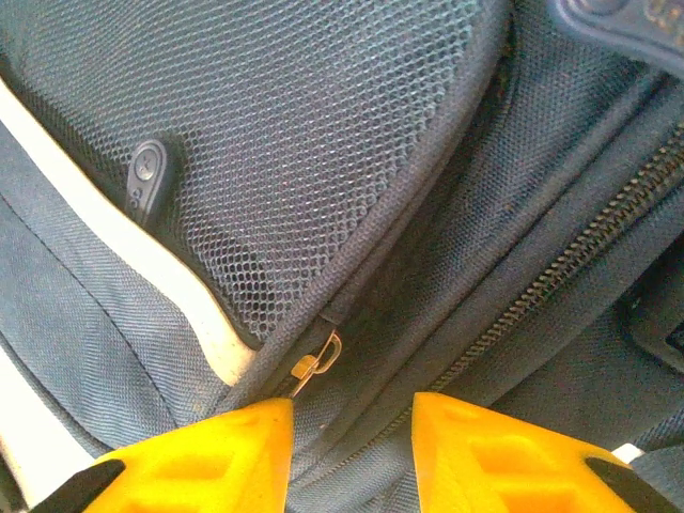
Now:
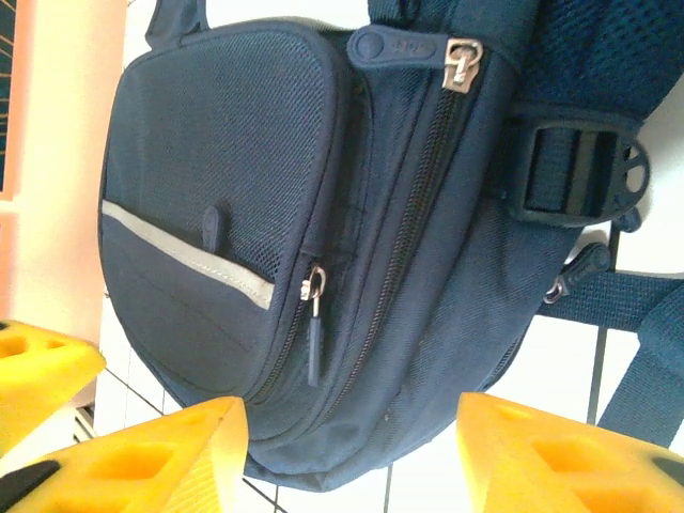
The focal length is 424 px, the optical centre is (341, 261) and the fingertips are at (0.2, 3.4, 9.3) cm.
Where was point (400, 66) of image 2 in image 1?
[611, 46]
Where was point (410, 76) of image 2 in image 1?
[610, 68]
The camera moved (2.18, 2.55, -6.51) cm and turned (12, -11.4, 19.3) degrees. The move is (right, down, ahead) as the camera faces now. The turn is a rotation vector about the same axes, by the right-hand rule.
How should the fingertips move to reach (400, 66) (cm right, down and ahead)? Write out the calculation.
Match in image 1: (611, 46)
Lens distortion: small
Without the rotation = (611, 46) rotated by (-12, 11.4, -19.3) degrees = (628, 36)
Disparity in x = 628 - 400 = 228 px
Pixels from centre = 628 - 341 = 287 px
Depth = (focal length * move right - pixels from centre * move ahead) / disparity = (424 * 2.18 - 287 * (-6.51)) / 228 = (924.32 - (-1868.37)) / 228 = 2792.69 / 228 = 12.2 cm
Right of the camera = (x - centre x) * depth / focal length = (400 - 341) * 12.2 / 424 = 1.7 cm
Down from the camera = (y - centre y) * depth / focal length = (66 - 261) * 12.2 / 424 = -5.6 cm
Offset = (right, down, depth) - fingertips = (1.7, -5.6, 12.2) - (0.2, 3.4, 9.3) = (1.5, -9.0, 2.9) cm
Between the fingers? no
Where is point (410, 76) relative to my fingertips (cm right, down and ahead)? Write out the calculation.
Match in image 1: (610, 68)
Lens distortion: small
Without the rotation = (610, 68) rotated by (-12, 11.4, -19.3) degrees = (637, 55)
Disparity in x = 637 - 410 = 227 px
Pixels from centre = 637 - 341 = 296 px
Depth = (focal length * move right - pixels from centre * move ahead) / disparity = (424 * 2.18 - 296 * (-6.51)) / 227 = (924.32 - (-1926.96)) / 227 = 2851.28 / 227 = 12.6 cm
Right of the camera = (x - centre x) * depth / focal length = (410 - 341) * 12.6 / 424 = 2.1 cm
Down from the camera = (y - centre y) * depth / focal length = (76 - 261) * 12.6 / 424 = -5.5 cm
Offset = (right, down, depth) - fingertips = (2.1, -5.5, 12.6) - (0.2, 3.4, 9.3) = (1.9, -8.9, 3.3) cm
Between the fingers? no
